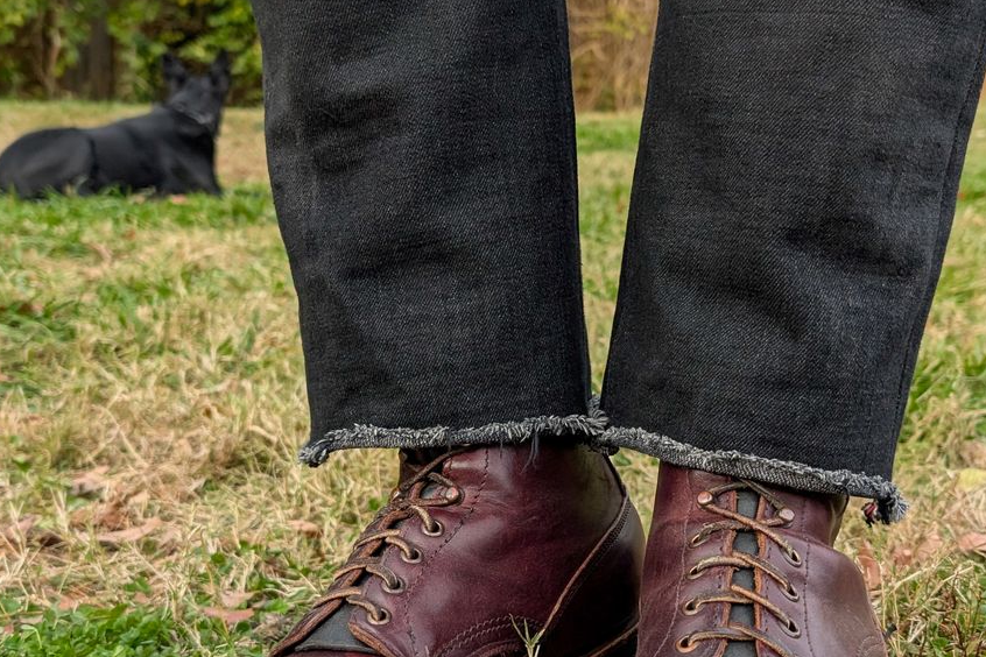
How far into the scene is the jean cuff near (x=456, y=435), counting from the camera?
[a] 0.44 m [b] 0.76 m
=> [b]
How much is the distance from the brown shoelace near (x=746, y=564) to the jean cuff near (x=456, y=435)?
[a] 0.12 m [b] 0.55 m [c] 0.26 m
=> [a]
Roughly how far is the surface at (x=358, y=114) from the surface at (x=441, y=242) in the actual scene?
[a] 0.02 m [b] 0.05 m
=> [b]
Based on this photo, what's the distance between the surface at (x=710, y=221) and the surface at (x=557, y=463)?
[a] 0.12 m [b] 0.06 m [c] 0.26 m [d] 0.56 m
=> [a]
